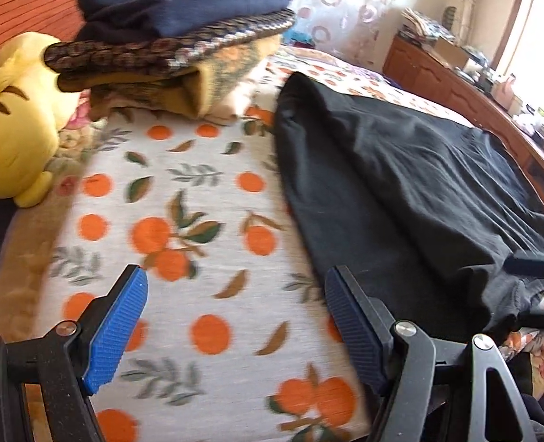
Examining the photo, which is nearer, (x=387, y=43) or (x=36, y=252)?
(x=36, y=252)

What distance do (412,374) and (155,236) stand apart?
14.9 centimetres

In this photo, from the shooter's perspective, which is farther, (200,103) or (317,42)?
(317,42)

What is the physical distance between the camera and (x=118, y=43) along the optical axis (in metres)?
0.176

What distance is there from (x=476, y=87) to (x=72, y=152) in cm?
203.1

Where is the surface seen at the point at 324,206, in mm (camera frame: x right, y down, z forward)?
(39, -10, 216)

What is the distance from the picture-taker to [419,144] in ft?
1.041

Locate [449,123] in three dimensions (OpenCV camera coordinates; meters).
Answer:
(0.312, -0.157, 0.421)

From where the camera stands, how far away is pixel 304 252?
0.188m

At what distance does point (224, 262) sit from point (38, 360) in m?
0.121

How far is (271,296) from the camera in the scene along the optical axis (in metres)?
0.163

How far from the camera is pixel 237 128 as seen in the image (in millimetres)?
245

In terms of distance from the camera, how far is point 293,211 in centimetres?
20.5

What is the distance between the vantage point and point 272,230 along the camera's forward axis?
19.2 cm

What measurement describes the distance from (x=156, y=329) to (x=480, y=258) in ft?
0.773

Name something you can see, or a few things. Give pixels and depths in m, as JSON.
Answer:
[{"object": "black garment", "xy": [400, 181], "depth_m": 0.243}, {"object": "yellow plush toy", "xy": [5, 129], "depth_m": 0.283}]

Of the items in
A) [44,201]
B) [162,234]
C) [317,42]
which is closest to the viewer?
[162,234]

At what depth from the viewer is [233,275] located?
0.538 ft
